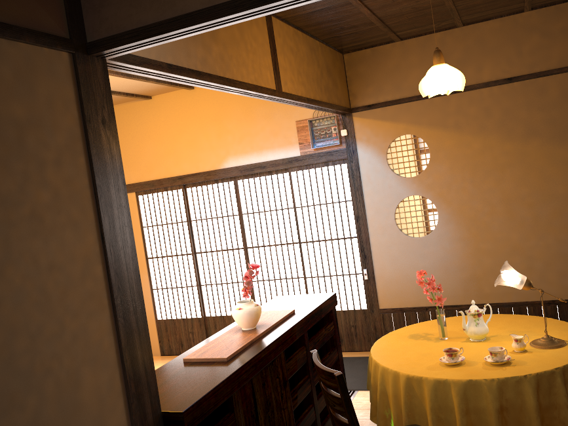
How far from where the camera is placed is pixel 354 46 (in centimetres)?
560

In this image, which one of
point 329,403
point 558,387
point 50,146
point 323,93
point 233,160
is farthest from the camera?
point 233,160

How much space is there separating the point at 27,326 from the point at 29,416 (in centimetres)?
28

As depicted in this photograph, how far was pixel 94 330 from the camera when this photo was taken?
2.13 metres

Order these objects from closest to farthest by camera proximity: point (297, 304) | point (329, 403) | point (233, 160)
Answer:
point (329, 403)
point (297, 304)
point (233, 160)

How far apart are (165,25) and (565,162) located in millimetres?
4244

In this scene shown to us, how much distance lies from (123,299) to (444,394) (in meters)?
1.81

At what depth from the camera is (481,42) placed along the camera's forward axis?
533 cm

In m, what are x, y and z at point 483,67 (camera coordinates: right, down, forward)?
(1.82, -1.33, 5.35)

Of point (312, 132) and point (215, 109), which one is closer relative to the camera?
point (312, 132)

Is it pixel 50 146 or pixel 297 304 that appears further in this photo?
pixel 297 304

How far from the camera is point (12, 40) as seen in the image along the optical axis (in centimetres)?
192

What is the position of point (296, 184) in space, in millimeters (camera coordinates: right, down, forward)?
(174, -401, 8176)

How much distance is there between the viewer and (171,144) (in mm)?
6655

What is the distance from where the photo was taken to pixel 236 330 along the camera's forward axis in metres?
3.56

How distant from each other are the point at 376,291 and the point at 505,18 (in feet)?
9.29

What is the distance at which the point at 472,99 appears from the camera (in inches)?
213

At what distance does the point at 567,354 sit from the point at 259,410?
5.59 ft

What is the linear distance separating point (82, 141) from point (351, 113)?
399 cm

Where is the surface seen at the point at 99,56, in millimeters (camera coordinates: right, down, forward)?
(-732, -622, 2285)

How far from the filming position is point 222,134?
21.0 ft

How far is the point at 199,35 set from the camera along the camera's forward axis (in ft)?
10.2

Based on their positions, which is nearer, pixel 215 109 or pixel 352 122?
pixel 352 122
